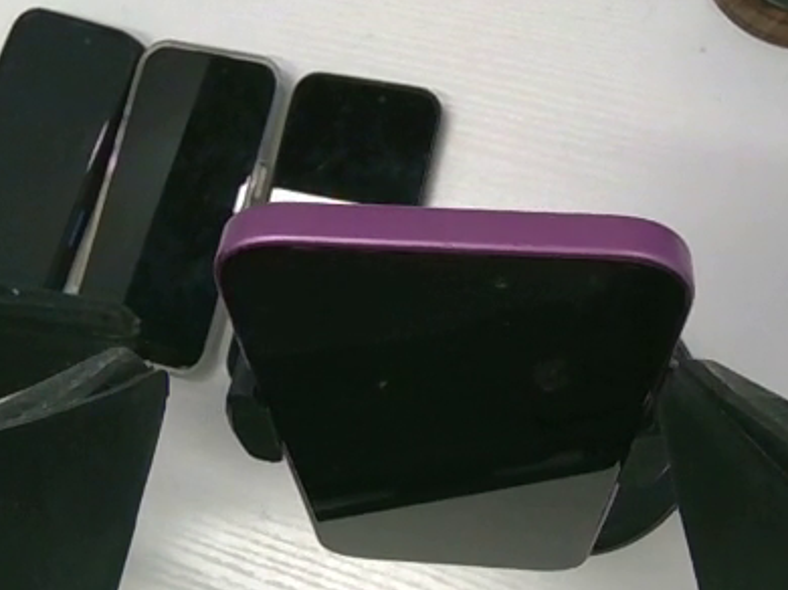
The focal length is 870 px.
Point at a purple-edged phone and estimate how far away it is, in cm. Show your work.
Location: (461, 332)
Endpoints: (258, 378), (652, 396)
Apparent size = sqrt((652 - 258)**2 + (396 - 378)**2) = 394 px
Actual size ~ 6.2 cm
Depth = focal length * actual size / apparent size = 870 * 6.2 / 394 = 13.7 cm
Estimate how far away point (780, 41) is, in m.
0.366
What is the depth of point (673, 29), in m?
0.379
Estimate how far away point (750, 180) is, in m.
0.363
